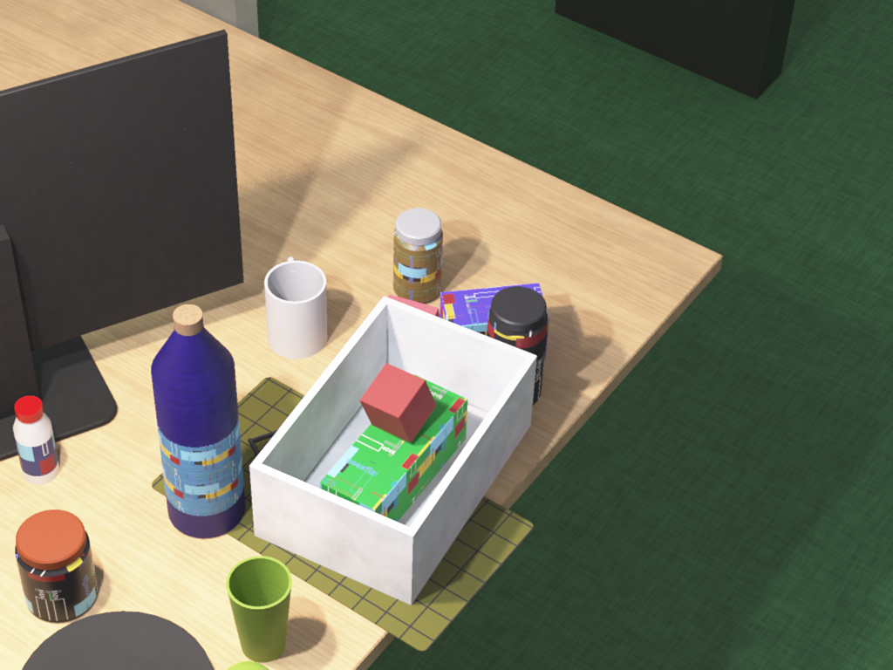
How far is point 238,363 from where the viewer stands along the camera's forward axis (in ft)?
7.623

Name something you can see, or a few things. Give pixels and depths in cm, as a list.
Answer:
- jar (56, 565): 198.0 cm
- mug (296, 309): 227.0 cm

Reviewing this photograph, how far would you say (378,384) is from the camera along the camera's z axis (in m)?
2.121

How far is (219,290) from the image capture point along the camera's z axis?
2303 mm

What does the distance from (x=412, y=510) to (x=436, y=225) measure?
37.8 cm

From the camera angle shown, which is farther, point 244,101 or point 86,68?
point 244,101

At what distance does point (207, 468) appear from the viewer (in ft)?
6.713

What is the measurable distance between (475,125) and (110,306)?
5.611ft

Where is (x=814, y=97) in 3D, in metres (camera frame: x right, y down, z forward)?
(0.763, -0.492, 3.932)

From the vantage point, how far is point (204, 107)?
6.896ft

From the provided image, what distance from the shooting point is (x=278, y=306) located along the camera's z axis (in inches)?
89.52

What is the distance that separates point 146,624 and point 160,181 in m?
0.496

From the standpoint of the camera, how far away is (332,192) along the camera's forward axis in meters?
2.549

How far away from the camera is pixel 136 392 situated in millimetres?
2285

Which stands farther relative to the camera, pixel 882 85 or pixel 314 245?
pixel 882 85

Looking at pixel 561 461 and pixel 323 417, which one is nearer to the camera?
pixel 323 417

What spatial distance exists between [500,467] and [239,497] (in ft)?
1.006

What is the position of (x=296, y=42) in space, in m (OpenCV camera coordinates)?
(-0.318, -0.618, 4.013)
